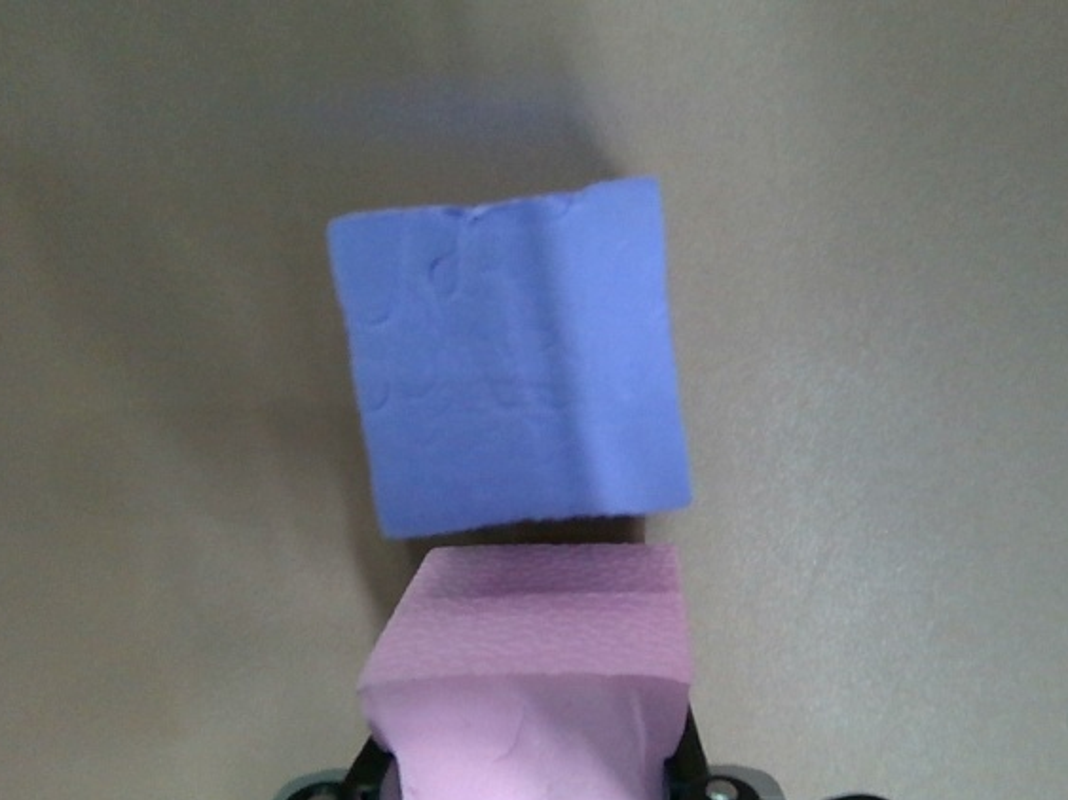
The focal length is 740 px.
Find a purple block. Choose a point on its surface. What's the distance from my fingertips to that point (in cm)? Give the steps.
Where the fingertips would meet: pixel (540, 725), depth ≈ 16.4 cm
Purple block: pixel (509, 380), depth ≈ 12.7 cm
Forward = object depth − fingertip depth = 12.7 − 16.4 = -3.7 cm
Right of the fingertips ≈ -0.3 cm
Down from the fingertips ≈ -7.3 cm
Distance = √(forward² + right² + down²) = √((-3.7)² + (-0.3)² + (-7.3)²) = 8.2 cm
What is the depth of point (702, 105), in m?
0.171
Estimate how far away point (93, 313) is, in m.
0.189
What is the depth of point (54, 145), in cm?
18.0
